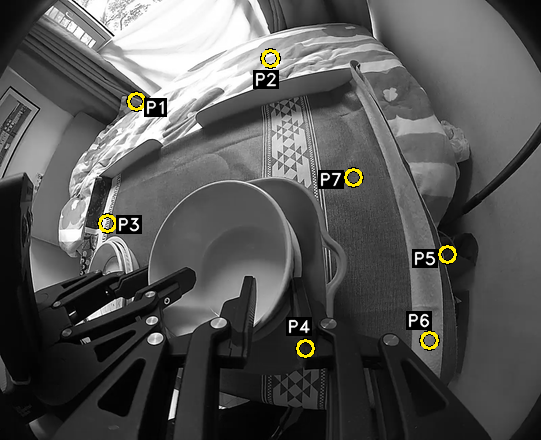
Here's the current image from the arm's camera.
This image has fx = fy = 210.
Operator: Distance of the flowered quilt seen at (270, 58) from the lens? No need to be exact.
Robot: 57 cm
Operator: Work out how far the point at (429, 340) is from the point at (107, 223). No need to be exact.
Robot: 56 cm
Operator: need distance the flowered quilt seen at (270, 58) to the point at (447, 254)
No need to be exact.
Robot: 87 cm
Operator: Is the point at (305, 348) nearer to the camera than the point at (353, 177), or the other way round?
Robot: the point at (305, 348)
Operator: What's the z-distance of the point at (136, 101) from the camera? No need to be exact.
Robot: 106 cm
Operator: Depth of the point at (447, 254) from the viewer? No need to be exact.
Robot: 41 cm
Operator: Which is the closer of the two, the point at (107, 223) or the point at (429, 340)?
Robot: the point at (429, 340)
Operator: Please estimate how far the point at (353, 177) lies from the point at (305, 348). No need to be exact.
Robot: 17 cm
